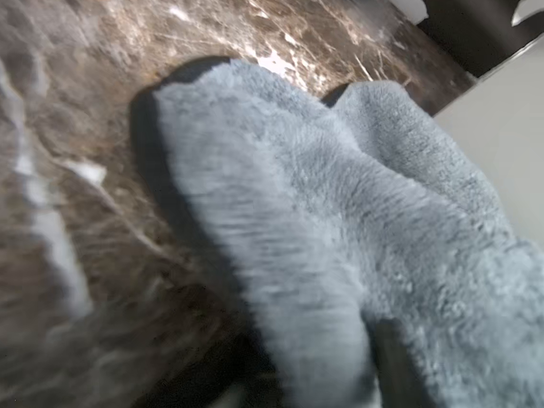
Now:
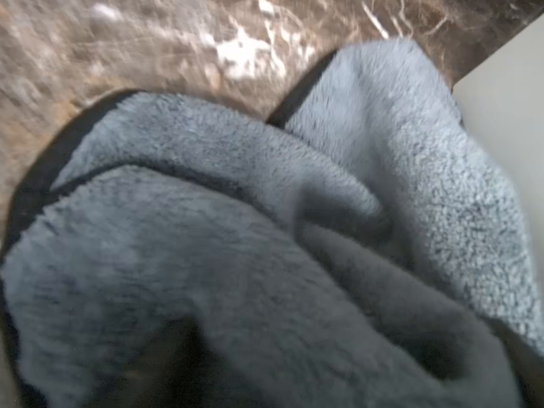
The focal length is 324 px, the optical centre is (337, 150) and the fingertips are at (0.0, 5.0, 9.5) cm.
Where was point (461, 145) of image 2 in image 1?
[453, 145]
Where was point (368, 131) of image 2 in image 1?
[376, 142]
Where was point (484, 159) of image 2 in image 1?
[464, 158]
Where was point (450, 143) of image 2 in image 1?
[446, 142]
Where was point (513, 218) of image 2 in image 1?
[490, 190]
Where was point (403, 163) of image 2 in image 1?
[413, 158]
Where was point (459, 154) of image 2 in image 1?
[453, 149]
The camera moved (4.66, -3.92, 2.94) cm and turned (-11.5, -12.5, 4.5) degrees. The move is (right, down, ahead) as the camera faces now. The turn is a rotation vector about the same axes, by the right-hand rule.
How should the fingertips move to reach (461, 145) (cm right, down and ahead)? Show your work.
In image 1: (453, 145)
Lens distortion: small
Without the rotation = (453, 145) rotated by (11.5, 12.5, -4.5) degrees = (542, 61)
Parallax in y = 61 - 145 = -84 px
Pixels from centre = 61 - 150 = -89 px
Depth = (focal length · move down - pixels from centre · move ahead) / parallax = (324 · (-3.92) - (-89) · 2.94) / (-84) = (-1270.08 - (-261.66)) / (-84) = -1008.42 / (-84) = 12.0 cm
Right of the camera = (x - centre x) · depth / focal length = (461 - 337) · 12.0 / 324 = 4.6 cm
Down from the camera = (y - centre y) · depth / focal length = (145 - 150) · 12.0 / 324 = -0.2 cm
From the fingertips = (right, down, depth) - fingertips = (4.6, -0.2, 12.0) - (0.0, 5.0, 9.5) = (4.6, -5.2, 2.5) cm
Between the fingers? no
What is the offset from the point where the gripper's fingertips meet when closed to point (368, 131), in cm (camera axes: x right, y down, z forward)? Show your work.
In image 1: (376, 142)
Lens distortion: small
Without the rotation = (376, 142) rotated by (11.5, 12.5, -4.5) degrees = (450, 67)
Parallax in x = 450 - 368 = 82 px
Pixels from centre = 450 - 337 = 113 px
Depth = (focal length · move right - pixels from centre · move ahead) / parallax = (324 · 4.66 - 113 · 2.94) / 82 = (1509.84 - 332.22) / 82 = 1177.62 / 82 = 14.4 cm
Right of the camera = (x - centre x) · depth / focal length = (368 - 337) · 14.4 / 324 = 1.4 cm
Down from the camera = (y - centre y) · depth / focal length = (131 - 150) · 14.4 / 324 = -0.8 cm
From the fingertips = (right, down, depth) - fingertips = (1.4, -0.8, 14.4) - (0.0, 5.0, 9.5) = (1.4, -5.8, 4.9) cm
Between the fingers? no
